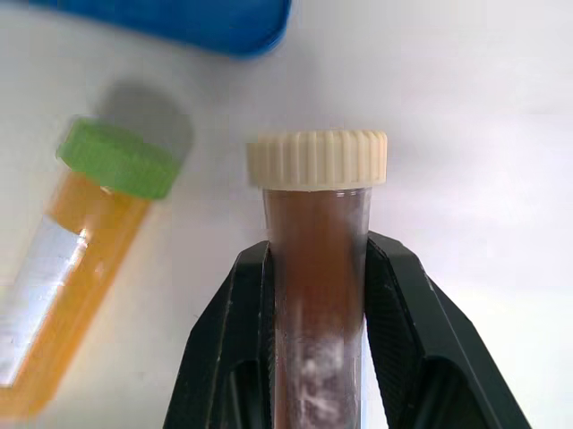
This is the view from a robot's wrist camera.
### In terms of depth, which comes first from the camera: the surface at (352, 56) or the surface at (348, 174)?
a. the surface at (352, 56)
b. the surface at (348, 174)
b

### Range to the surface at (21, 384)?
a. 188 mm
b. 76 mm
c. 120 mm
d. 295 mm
c

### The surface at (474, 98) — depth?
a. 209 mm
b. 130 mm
b

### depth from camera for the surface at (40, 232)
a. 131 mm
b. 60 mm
a

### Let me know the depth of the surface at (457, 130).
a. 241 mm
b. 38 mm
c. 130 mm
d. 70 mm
c

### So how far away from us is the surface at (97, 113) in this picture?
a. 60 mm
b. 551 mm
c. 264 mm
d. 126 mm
d

